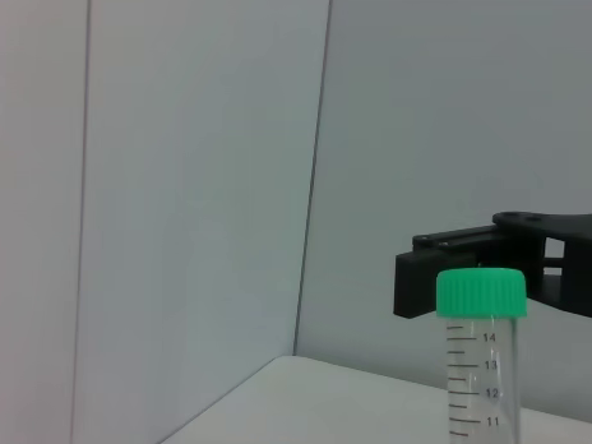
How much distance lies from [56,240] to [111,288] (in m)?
0.07

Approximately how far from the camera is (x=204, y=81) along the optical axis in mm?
570

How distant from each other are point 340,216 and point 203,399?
0.25 meters

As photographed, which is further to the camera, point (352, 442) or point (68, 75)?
point (352, 442)

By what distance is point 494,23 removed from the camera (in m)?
0.73

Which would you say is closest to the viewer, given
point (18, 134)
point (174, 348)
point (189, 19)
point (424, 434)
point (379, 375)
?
point (18, 134)

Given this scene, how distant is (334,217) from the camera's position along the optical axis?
812 millimetres

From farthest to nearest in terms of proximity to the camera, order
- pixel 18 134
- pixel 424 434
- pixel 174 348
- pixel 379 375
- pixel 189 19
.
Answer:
pixel 379 375 → pixel 424 434 → pixel 174 348 → pixel 189 19 → pixel 18 134

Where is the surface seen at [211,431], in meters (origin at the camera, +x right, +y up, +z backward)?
(-0.071, -0.175, -0.643)

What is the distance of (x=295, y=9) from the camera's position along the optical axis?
69.3 cm

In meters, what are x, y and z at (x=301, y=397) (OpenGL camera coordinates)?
(0.005, -0.168, -0.736)

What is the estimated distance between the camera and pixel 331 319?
833 mm

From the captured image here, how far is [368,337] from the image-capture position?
2.696 ft

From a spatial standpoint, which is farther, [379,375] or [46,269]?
[379,375]

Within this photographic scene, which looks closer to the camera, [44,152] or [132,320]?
[44,152]

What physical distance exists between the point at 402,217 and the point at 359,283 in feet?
0.28

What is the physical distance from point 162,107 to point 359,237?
0.34m

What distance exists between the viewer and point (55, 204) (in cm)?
44.2

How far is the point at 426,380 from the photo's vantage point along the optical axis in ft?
2.65

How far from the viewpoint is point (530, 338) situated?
76.3cm

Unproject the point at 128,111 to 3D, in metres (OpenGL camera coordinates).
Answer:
(-0.104, 0.069, -0.489)

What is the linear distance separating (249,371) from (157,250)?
0.804 ft

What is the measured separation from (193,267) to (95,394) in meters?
0.13
